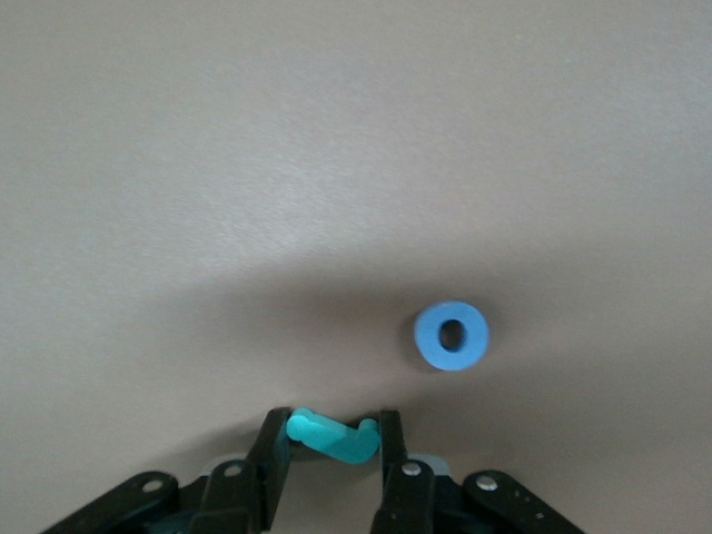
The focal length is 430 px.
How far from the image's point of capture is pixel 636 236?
0.159 m

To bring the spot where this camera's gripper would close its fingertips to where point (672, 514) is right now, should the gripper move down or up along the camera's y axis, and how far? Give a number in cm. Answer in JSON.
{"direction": "down", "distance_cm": 3.1}

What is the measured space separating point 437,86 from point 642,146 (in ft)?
0.260

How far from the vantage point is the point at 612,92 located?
0.156m

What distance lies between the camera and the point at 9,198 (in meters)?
0.150

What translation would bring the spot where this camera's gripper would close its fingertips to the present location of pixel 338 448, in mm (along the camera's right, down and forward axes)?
(3, -1, -16)

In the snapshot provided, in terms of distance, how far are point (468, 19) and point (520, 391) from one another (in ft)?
0.448

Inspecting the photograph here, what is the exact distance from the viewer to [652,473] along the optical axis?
16.3cm

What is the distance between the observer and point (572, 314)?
160mm

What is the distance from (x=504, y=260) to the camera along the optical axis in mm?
158

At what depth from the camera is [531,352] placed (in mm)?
160

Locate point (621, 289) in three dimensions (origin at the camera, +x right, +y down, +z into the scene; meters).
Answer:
(0.098, 0.007, 0.160)

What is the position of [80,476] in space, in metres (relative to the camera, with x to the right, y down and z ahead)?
(-0.102, 0.075, 0.156)

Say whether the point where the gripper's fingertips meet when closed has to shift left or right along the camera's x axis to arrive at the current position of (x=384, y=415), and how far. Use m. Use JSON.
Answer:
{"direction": "right", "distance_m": 0.019}

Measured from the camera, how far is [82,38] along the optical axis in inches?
5.84

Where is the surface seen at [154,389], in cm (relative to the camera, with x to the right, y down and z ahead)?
(-7.4, 4.3, 15.5)

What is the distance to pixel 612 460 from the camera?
16.3 cm

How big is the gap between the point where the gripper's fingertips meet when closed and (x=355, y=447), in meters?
0.018

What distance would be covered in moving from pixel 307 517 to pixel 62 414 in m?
0.097

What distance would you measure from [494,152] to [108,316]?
0.151 metres

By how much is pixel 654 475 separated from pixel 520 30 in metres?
0.174

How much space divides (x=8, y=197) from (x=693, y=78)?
0.250 m
